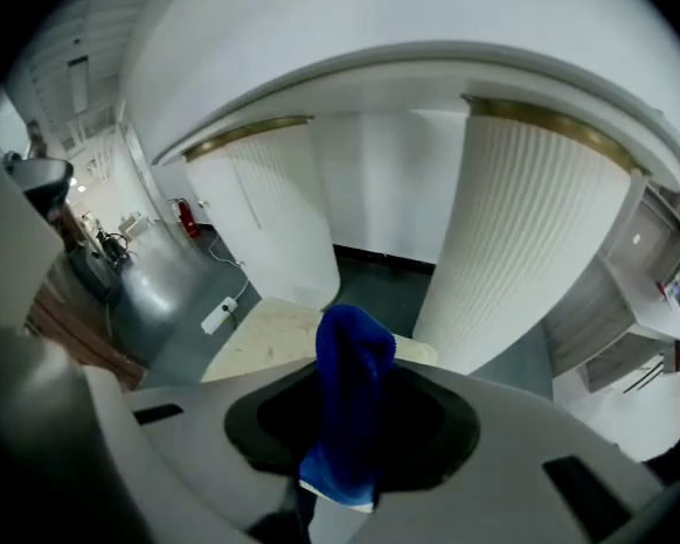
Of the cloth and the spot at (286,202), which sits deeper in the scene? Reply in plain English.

Probably the spot at (286,202).

